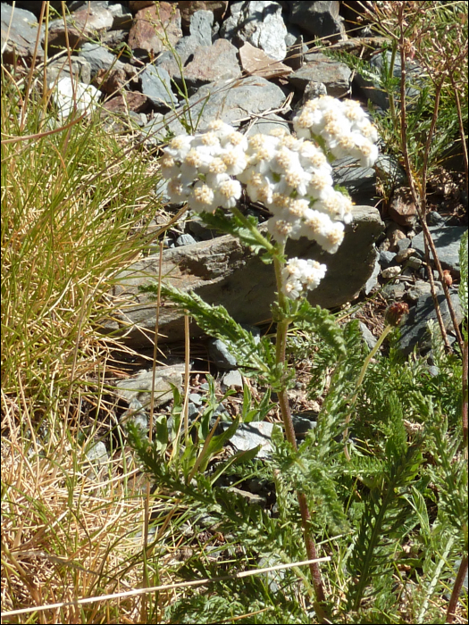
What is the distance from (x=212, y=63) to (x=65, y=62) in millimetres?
1017

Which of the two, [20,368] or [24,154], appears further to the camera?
[24,154]

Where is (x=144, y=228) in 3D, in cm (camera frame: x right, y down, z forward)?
(-39, -37, 263)

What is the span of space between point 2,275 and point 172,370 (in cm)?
74

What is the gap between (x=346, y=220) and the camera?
139cm

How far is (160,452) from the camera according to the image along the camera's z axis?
2025mm

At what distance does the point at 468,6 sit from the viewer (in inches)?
118

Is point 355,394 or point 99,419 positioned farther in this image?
point 99,419

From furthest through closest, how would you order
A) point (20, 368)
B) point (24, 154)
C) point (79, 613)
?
point (24, 154) > point (20, 368) > point (79, 613)

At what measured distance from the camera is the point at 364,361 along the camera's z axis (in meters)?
1.72

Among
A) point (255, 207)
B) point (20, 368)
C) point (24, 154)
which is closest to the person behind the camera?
point (20, 368)

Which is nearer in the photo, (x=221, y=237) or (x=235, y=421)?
(x=235, y=421)

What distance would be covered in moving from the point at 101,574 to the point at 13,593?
0.29 m

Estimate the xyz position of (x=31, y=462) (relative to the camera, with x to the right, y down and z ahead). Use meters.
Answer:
(-0.64, 0.47, 1.92)

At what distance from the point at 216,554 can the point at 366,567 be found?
1.95 feet

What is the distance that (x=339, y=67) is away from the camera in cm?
364

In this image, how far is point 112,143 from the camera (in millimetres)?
3088

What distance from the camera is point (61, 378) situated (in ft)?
7.30

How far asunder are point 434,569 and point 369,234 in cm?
138

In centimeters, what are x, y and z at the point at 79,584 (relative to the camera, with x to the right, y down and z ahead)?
(-43, 76, 170)

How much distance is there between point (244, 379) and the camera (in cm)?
249

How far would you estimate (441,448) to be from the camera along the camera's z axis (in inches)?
54.3

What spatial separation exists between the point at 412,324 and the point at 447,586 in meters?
1.25
